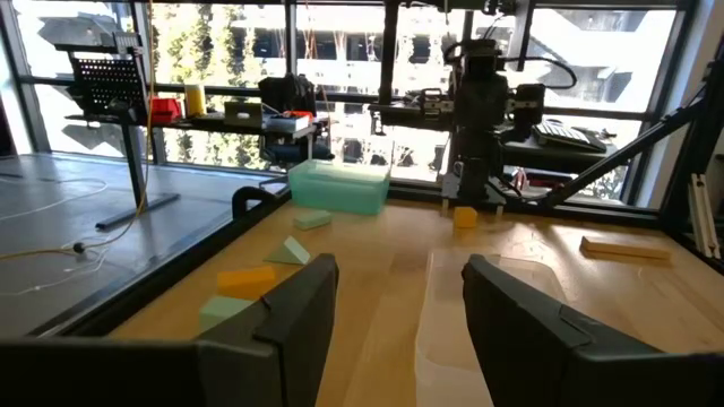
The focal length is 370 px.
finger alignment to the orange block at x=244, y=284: Left 15 centimeters and down 16 centimeters.
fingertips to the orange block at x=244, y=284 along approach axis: 26 centimeters.
